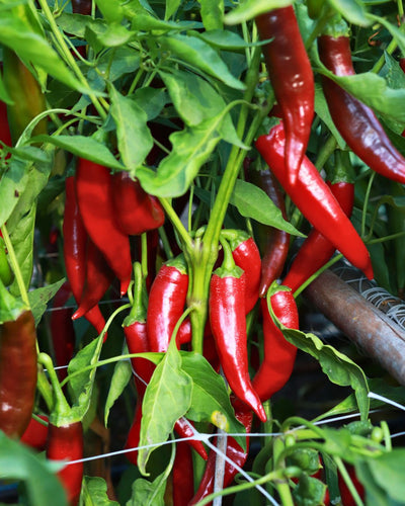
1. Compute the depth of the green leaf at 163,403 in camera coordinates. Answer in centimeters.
72.3cm
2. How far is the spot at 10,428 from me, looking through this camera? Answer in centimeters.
72.6cm
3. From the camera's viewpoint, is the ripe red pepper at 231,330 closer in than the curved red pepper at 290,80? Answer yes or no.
No
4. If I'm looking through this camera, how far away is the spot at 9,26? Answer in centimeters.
58.9cm
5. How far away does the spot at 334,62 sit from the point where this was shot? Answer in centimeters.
71.0cm
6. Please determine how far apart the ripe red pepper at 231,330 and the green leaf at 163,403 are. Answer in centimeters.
9.0cm
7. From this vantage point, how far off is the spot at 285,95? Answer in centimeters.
67.4cm
